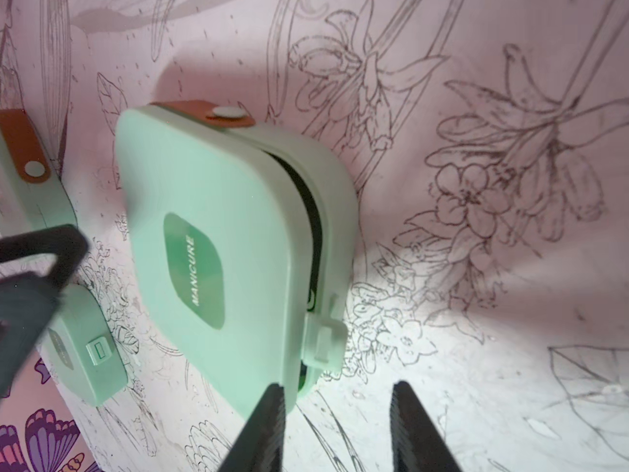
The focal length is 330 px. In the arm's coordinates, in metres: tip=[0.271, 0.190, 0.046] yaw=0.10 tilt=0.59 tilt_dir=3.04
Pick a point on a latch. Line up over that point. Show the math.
Latch: pixel (322, 335)
Where the gripper would land: (394, 328)
Offset right in the picture ≈ -0.013 m
Offset up in the picture ≈ 0.009 m, ignoring height (the point only appears below the landing spot because of the viewpoint)
Picture right, in the arm's axes = (cos(yaw), sin(yaw)) = (cos(0.10), sin(0.10)) = (0.995, 0.100)
Picture up, in the arm's axes = (-sin(yaw), cos(yaw)) = (-0.100, 0.995)
Move = offset right × picture right + offset up × picture up = -0.013 × (0.995, 0.100) + 0.009 × (-0.100, 0.995) = (-0.014, 0.008) m
Target = tip + move = (0.271, 0.190) + (-0.014, 0.008) = (0.257, 0.198) m
Distance to move = √((-0.014)² + 0.008²) = 0.016 m
Lined up to begin with (within 0.02 m)? 0.016 < 0.02, so yes
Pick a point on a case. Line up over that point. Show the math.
Case: pixel (222, 214)
Where the gripper would land: (394, 328)
Offset right in the picture ≈ -0.049 m
Offset up in the picture ≈ 0.043 m
Picture right, in the arm's axes = (cos(yaw), sin(yaw)) = (cos(0.10), sin(0.10)) = (0.995, 0.100)
Picture up, in the arm's axes = (-sin(yaw), cos(yaw)) = (-0.100, 0.995)
Move = offset right × picture right + offset up × picture up = -0.049 × (0.995, 0.100) + 0.043 × (-0.100, 0.995) = (-0.053, 0.038) m
Target = tip + move = (0.271, 0.190) + (-0.053, 0.038) = (0.218, 0.228) m
Distance to move = √((-0.053)² + 0.038²) = 0.065 m
Lined up to begin with (within 0.02 m)? 0.065 ≥ 0.02, so no
